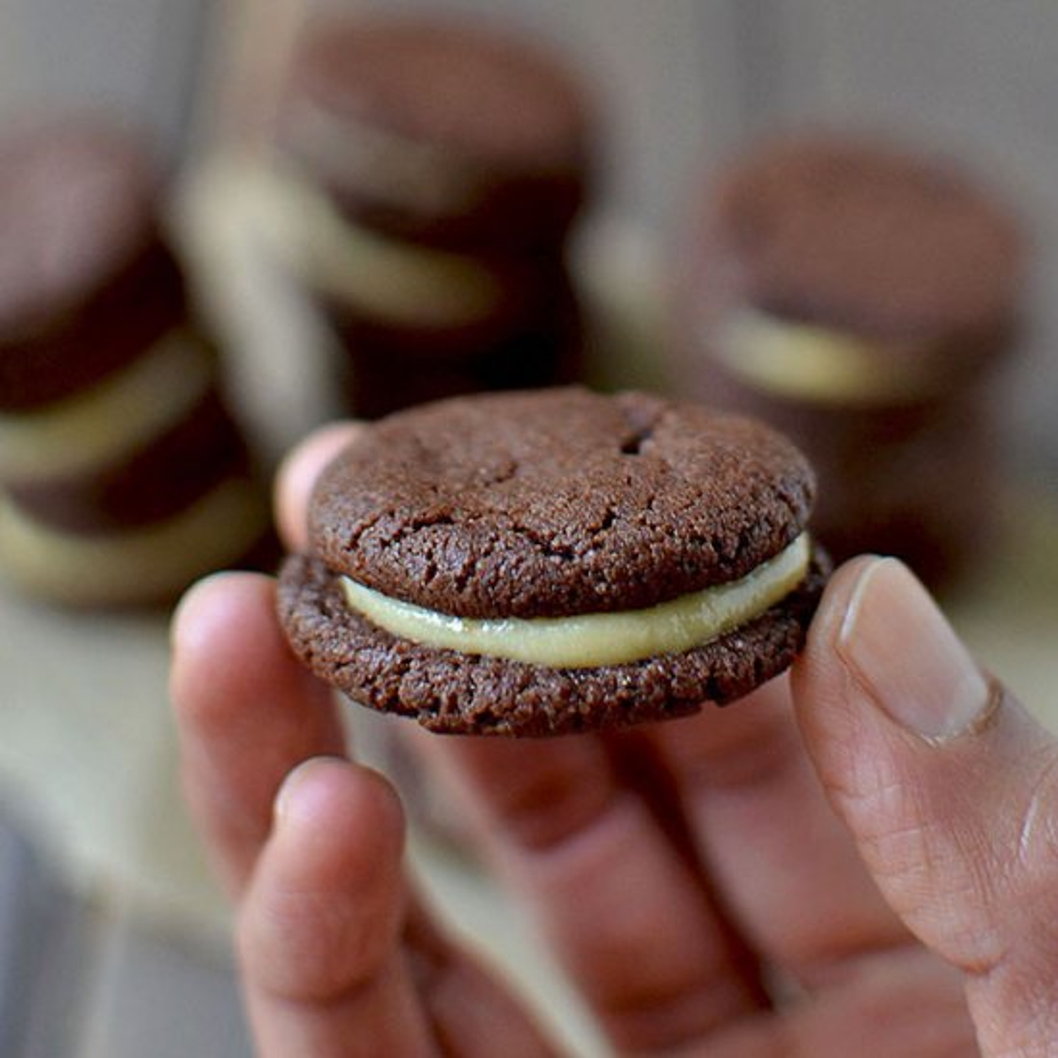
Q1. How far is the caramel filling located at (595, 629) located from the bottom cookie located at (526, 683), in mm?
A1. Approximately 9 millimetres.

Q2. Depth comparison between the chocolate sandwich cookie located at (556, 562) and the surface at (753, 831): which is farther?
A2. The surface at (753, 831) lies farther out.

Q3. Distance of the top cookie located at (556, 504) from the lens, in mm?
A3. I'd say 224 millimetres.

